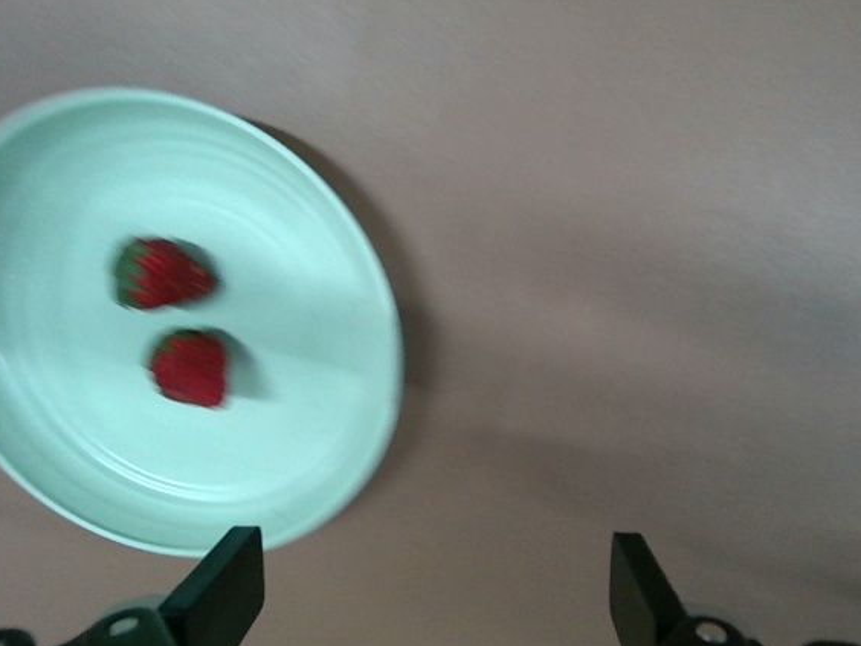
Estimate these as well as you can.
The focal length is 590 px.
Question: To line up the gripper with the strawberry @ <187, 364>, which way, right or left, should the gripper be moved in the camera's view?
Answer: left

Question: Would the mint-green plate @ <89, 170> be right of centre in a horizontally flipped copy of this image?
Answer: yes

